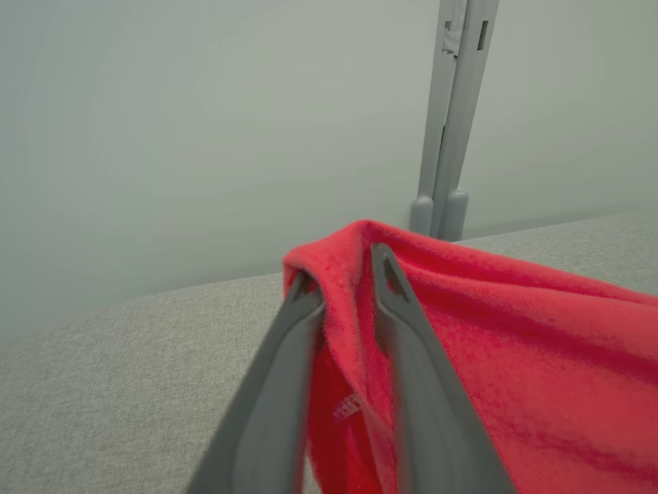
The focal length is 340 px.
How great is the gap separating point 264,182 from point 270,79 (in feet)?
0.467

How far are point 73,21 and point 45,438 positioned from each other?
38.4cm

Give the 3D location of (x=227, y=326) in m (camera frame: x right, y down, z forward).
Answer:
(-0.073, 0.058, 0.249)

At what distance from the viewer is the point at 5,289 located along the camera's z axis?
522 millimetres

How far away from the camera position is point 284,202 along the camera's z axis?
51.8 centimetres

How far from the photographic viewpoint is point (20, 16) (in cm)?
32.0

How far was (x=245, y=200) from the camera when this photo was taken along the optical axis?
0.505 m

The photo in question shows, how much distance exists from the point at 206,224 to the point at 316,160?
0.195 metres

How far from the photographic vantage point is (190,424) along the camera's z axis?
193 mm

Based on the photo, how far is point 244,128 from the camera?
1.430ft

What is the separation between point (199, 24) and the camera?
1.157 ft

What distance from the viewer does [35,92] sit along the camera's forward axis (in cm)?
36.8

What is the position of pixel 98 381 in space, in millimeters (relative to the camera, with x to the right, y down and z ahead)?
(-151, 88, 222)

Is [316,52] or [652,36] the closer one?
[316,52]

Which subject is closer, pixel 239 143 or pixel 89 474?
pixel 89 474

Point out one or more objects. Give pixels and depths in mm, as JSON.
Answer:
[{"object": "grey post", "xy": [450, 138], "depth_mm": 497}]

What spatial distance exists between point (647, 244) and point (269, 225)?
465 millimetres

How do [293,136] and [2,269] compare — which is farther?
[2,269]
